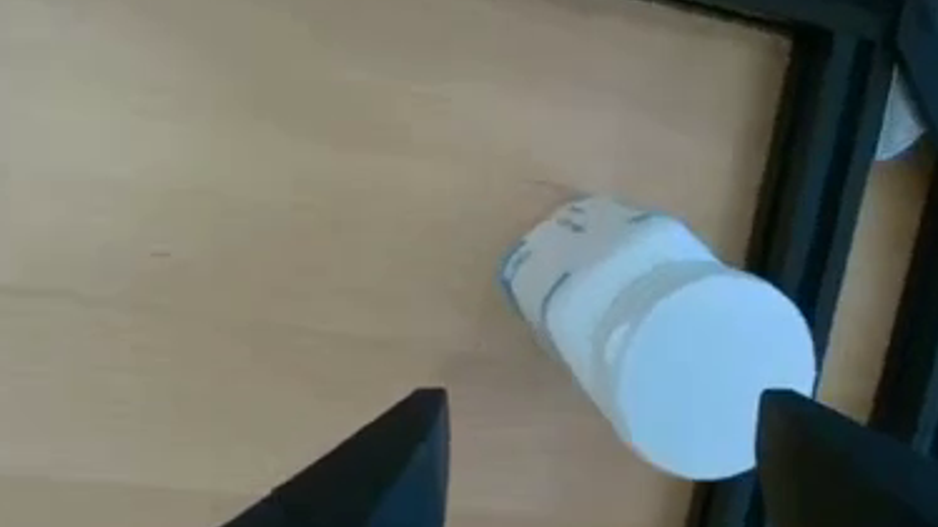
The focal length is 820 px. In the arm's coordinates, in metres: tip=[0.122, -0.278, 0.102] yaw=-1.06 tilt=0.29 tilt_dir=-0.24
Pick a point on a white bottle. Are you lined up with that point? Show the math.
White bottle: at (645, 330)
Where the gripper would land: (485, 297)
Offset right in the image ≈ 0.017 m
Offset up in the image ≈ 0.006 m, after correcting for the viewing angle (in raw pixels, the point is below the landing spot)
Image right, in the arm's axes = (cos(yaw), sin(yaw)) = (cos(-1.06), sin(-1.06)) = (0.489, -0.872)
Image up, in the arm's axes = (-sin(yaw), cos(yaw)) = (0.872, 0.489)
Move = offset right · image right + offset up · image up = 0.017 · (0.489, -0.872) + 0.006 · (0.872, 0.489) = (0.014, -0.012) m
Target = tip + move = (0.122, -0.278) + (0.014, -0.012) = (0.136, -0.290) m
Length of the move = √(0.014² + (-0.012)²) = 0.018 m
Lined up (within 0.02 m)? 0.018 < 0.02, so yes
